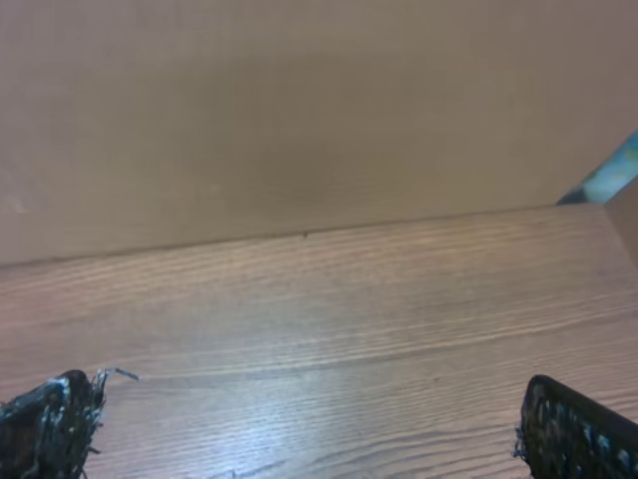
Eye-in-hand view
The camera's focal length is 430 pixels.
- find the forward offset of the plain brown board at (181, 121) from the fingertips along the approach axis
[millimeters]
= 303
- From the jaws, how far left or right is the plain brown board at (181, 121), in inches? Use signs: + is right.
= -5
